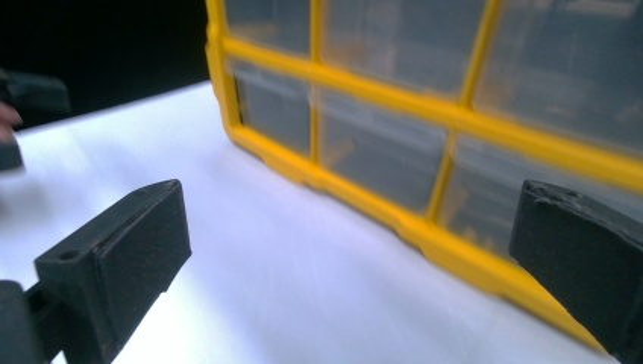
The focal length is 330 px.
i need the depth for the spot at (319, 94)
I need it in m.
I'd say 0.261m.

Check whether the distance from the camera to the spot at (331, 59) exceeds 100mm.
Yes

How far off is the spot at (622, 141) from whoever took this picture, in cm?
Looks like 15.2cm.

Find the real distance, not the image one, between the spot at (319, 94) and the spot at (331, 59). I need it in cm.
Somewhere around 2.8cm.

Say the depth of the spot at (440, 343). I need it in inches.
Close to 8.1in.

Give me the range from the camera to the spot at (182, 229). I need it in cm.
I'd estimate 8.7cm.

